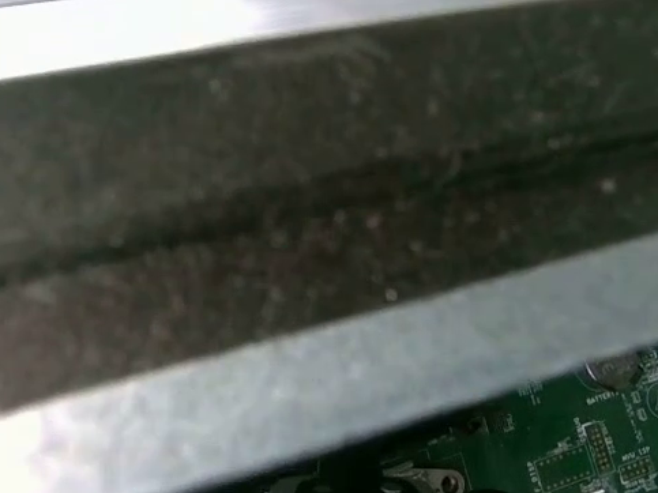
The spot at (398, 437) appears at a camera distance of 0.17 m.
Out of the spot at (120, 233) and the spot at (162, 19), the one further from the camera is the spot at (162, 19).
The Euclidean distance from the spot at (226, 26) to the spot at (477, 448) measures 0.18 m.
